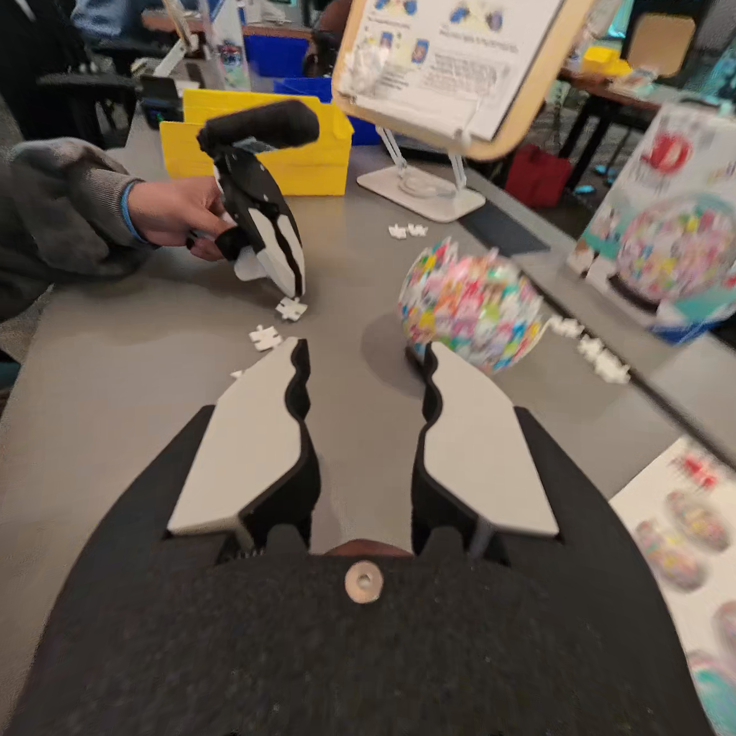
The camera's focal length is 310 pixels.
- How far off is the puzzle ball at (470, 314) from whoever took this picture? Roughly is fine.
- The depth is 227 mm.
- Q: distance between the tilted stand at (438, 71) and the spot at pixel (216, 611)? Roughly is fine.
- Estimated: 619 mm.
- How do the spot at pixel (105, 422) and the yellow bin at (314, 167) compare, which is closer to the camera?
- the spot at pixel (105, 422)
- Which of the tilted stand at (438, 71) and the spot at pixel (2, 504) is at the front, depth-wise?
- It looks like the spot at pixel (2, 504) is nearer.
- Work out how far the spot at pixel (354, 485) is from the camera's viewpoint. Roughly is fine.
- Roughly 243 mm.
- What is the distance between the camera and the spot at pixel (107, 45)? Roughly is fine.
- The depth is 1054 mm.
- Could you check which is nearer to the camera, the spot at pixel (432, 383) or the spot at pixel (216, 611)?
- The spot at pixel (216, 611) is closest.
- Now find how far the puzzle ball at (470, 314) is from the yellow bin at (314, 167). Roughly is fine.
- The distance is about 453 mm.
